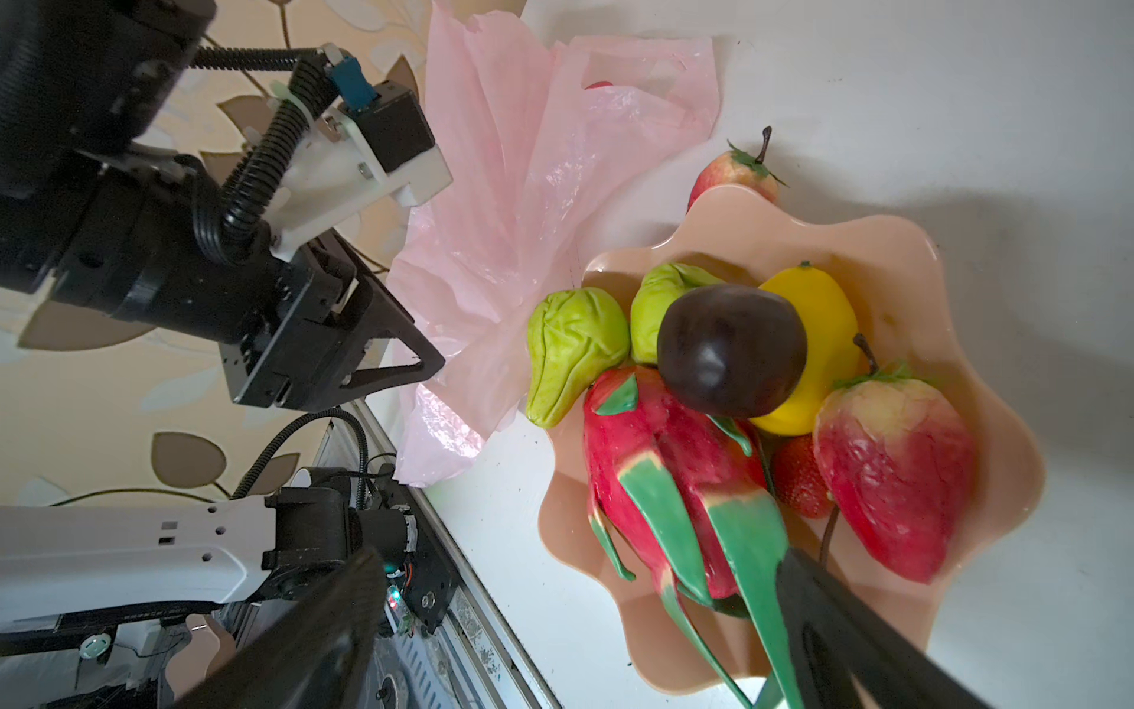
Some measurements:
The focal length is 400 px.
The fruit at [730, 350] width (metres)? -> The true width of the fruit at [730, 350] is 0.063 m.
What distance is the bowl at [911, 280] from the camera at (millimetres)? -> Along the camera's viewing axis, the bowl at [911, 280] is 179 mm out.
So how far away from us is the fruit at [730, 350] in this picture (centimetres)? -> The fruit at [730, 350] sits 16.2 cm from the camera.
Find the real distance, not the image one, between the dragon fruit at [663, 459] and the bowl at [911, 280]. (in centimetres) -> Measured in 3D, the distance from the dragon fruit at [663, 459] to the bowl at [911, 280] is 13.5 cm.
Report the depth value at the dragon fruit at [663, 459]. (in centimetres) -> From where the picture was taken, the dragon fruit at [663, 459] is about 18.7 cm away.
